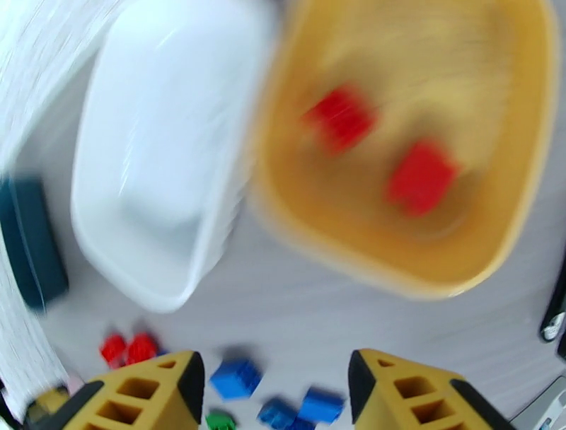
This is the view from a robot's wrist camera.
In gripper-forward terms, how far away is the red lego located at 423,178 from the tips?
Roughly 10.2 cm.
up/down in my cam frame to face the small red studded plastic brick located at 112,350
Down, in the image.
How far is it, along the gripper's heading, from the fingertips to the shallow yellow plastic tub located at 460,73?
The shallow yellow plastic tub: 13.7 cm.
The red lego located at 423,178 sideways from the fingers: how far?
Probably 8.5 cm to the right.
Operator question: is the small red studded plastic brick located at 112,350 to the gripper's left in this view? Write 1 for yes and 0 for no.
1
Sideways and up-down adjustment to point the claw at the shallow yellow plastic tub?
Move 12.9 cm to the right and 10.3 cm up.
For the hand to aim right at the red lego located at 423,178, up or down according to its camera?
Up, in the camera frame.
